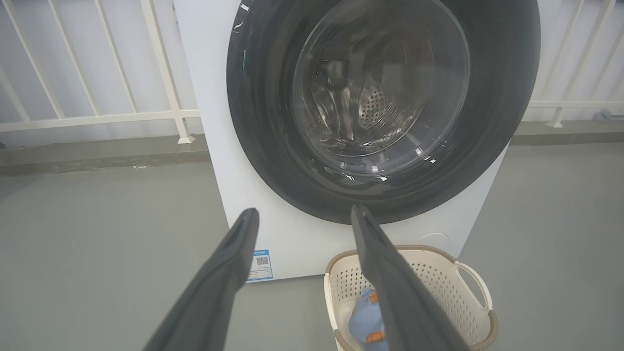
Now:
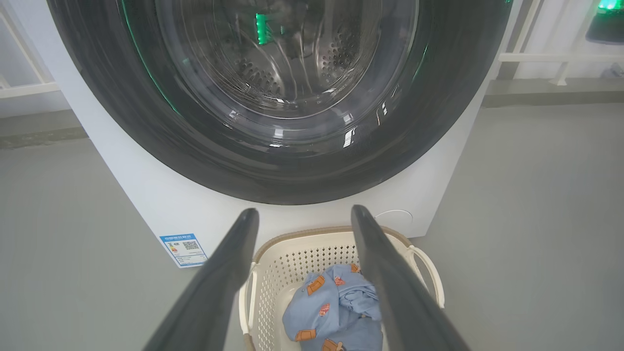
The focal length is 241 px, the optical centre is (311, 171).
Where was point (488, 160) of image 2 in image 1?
[501, 194]
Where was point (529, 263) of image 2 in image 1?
[549, 282]
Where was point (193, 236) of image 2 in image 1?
[267, 252]
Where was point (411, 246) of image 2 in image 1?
[456, 262]
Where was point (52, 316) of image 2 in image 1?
[127, 327]
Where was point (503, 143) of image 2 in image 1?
[512, 179]
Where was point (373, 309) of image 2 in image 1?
hidden
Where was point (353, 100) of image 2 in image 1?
[410, 143]
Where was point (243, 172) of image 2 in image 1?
[328, 196]
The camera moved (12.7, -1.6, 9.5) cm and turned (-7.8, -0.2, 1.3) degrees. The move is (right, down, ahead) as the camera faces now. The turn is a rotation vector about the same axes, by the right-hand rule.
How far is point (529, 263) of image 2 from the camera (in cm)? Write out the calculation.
Same point in image 1: (549, 282)
Lens distortion: too large to triangulate
Estimated depth ≈ 50.0 cm
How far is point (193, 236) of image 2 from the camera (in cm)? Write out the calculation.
Same point in image 1: (267, 252)
Lens distortion: small
With the camera's turn undone = (267, 252) rotated by (7.8, 0.2, -1.3) degrees = (271, 218)
Shift in x = 271 − 193 = 78 px
Pixels from centre = 271 − 311 = -40 px
Depth = (focal length × move right − pixels from centre × move ahead) ÷ shift = (241 × 12.7 − (-40) × 9.5) ÷ 78 = (3060.7 − (-380)) ÷ 78 = 3440.7 ÷ 78 = 44.1 cm
